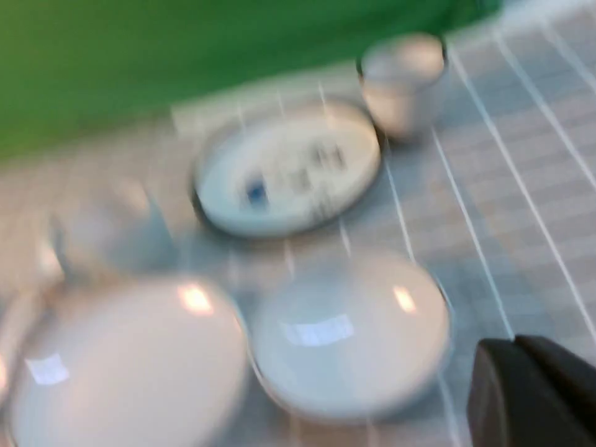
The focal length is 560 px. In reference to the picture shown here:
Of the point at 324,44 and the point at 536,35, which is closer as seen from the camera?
the point at 536,35

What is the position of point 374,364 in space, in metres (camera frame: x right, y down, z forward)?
(0.050, 0.091, 0.363)

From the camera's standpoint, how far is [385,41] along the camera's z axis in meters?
0.64

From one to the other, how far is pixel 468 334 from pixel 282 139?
278 mm

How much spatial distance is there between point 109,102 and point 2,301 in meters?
0.29

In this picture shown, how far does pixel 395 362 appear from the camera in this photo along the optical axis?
359 millimetres

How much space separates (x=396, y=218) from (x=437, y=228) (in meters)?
0.04

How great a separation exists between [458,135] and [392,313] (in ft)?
0.64

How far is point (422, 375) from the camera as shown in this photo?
349mm

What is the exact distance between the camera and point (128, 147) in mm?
633

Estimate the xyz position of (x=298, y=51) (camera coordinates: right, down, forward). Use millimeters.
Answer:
(1, -198, 654)

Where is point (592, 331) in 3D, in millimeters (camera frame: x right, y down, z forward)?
(179, 66, 340)

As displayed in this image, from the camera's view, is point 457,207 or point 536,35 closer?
point 457,207

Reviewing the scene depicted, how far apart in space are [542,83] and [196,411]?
0.41 meters

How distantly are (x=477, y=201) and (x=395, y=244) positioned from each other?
0.241 feet

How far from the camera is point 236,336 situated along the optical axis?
38.7 cm

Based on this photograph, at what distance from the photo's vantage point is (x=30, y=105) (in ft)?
2.27

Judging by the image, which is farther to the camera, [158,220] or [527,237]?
[158,220]

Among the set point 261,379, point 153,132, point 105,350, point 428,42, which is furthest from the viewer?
point 153,132

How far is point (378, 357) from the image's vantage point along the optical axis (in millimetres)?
365

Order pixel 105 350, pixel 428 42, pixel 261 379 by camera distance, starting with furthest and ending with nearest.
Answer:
pixel 428 42, pixel 105 350, pixel 261 379

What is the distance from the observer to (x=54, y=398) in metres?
0.40

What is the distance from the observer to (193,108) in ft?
2.14
